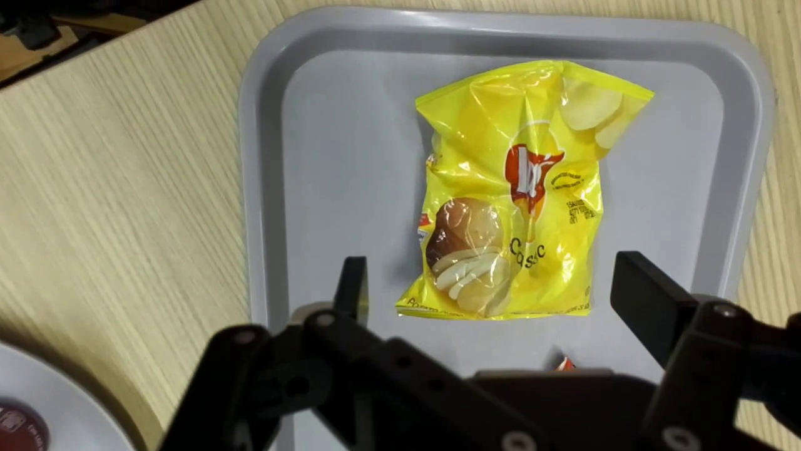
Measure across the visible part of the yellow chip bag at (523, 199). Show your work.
Real size ≈ 14.3 cm
Opposite edges: (512, 318), (538, 61)
Apparent size = √((538 − 512)² + (318 − 61)²) = 258 px
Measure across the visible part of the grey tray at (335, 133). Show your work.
Real size ≈ 30.3 cm
Opposite edges: (243, 184), (754, 205)
Apparent size = √((754 − 243)² + (205 − 184)²) = 511 px
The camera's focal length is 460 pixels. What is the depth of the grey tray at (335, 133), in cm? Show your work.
Distance from the camera = focal length × real size / apparent size = 460 × 30.3 / 511 = 27.3 cm
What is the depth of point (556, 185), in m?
0.248
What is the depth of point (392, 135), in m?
0.268
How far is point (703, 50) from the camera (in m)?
0.255
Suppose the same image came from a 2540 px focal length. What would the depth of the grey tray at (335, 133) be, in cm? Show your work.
Distance from the camera = focal length × real size / apparent size = 2540 × 30.3 / 511 = 150.6 cm
